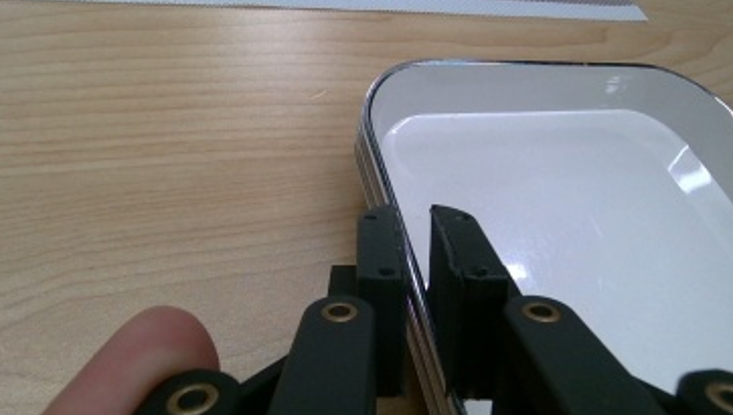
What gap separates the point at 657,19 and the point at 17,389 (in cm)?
35.1

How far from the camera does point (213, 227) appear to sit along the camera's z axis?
0.131 m

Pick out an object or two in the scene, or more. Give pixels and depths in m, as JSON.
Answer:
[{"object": "tray", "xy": [572, 179], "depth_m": 0.167}]

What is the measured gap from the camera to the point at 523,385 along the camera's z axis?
6.2 cm

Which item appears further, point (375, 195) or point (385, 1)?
point (385, 1)

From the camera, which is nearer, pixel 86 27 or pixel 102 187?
pixel 102 187

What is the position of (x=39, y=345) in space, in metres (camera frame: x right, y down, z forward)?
(-0.078, 0.033, 0.105)

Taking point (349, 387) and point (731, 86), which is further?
point (731, 86)

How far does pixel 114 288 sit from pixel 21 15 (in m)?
0.116

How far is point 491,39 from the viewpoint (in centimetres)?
21.9

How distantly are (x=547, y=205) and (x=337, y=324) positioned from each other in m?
0.116

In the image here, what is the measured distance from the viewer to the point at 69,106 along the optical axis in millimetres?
144

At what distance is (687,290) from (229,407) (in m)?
0.154

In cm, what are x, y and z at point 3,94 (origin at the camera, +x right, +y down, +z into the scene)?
(-11.5, -3.6, 14.1)

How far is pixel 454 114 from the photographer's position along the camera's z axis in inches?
6.68

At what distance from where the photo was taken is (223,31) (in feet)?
0.589

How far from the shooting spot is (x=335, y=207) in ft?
0.474

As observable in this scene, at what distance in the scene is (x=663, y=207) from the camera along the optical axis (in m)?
0.167
